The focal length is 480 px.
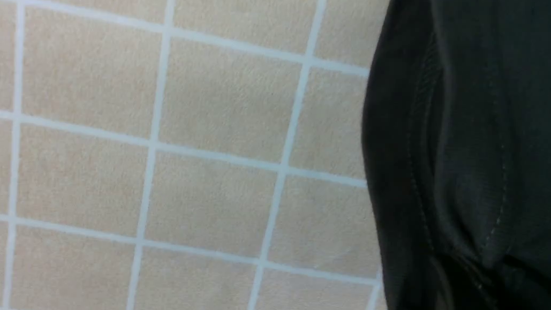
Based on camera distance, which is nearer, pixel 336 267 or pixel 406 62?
pixel 406 62

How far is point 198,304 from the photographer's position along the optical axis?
0.649 feet

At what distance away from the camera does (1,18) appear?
0.543 feet

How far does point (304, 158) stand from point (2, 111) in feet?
0.357

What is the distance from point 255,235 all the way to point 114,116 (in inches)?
2.70

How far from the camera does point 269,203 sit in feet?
0.607

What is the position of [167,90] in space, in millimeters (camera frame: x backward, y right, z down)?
(-172, -38, -23)

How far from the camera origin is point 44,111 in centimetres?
17.5

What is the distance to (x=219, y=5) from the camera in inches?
6.44

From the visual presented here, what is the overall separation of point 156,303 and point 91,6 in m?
0.116

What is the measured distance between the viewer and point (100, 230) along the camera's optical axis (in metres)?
0.188

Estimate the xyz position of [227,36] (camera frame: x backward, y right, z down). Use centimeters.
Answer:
(-16.7, -1.6, -4.0)

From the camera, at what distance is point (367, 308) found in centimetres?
19.9

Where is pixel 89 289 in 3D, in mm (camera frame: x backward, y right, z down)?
(-196, -75, 54)

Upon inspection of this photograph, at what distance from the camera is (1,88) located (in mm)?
172

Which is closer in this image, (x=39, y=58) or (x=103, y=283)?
(x=39, y=58)

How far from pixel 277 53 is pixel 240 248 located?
7.7cm

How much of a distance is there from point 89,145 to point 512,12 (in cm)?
14.8

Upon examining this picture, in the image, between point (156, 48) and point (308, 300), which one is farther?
point (308, 300)

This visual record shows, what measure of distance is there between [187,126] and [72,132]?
4.1 cm

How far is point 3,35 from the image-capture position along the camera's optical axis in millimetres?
167
